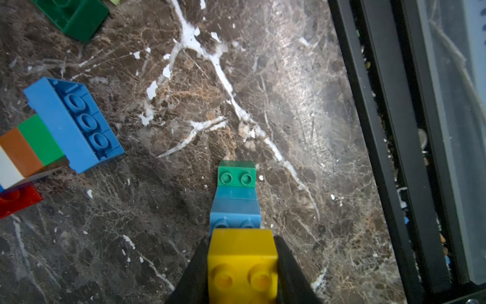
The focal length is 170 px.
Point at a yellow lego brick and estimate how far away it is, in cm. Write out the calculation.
Pixel: (242, 253)
Edge pixels: (208, 266), (277, 266)
Size in pixels = 277 - 208 = 69 px
Real size: about 3.0 cm
Distance = focal length * real size / size in pixels = 170 * 3.0 / 69 = 7.4 cm
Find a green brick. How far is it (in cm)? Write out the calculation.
Pixel: (237, 172)
Edge pixels: (217, 173), (256, 174)
Size in pixels = sqrt((256 - 217)^2 + (174 - 173)^2) = 39 px
Real size: about 3.1 cm
Distance = focal length * real size / size in pixels = 170 * 3.1 / 39 = 13.5 cm
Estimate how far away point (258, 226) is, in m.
0.105
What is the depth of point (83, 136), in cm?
12.4
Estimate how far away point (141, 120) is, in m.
0.152
